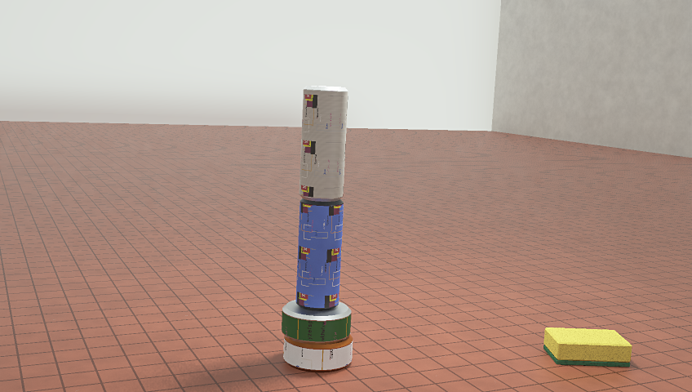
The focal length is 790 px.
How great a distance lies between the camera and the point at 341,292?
4.289ft

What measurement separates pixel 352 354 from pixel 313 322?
10.8 centimetres

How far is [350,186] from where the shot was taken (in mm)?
2611

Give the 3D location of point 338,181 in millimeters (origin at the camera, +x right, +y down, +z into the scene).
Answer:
(-9, -17, 936)

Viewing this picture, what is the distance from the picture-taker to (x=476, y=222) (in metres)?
2.04

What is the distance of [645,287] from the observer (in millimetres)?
1448

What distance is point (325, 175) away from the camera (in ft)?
3.04

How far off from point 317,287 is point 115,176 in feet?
5.83

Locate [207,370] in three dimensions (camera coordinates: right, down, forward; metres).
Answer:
(-0.164, 0.206, 0.938)

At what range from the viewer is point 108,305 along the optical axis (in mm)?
1172

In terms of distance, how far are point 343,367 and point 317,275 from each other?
0.386ft

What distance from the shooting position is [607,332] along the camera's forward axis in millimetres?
1060

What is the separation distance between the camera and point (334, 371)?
37.52 inches

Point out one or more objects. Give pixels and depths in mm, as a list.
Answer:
- can [316,324]: 934 mm
- sponge [587,347]: 1013 mm

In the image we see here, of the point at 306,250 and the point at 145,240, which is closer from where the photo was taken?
the point at 306,250

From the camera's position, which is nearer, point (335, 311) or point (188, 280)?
point (335, 311)

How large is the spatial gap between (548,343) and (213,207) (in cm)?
120.1

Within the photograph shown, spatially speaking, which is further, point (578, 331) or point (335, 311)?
point (578, 331)
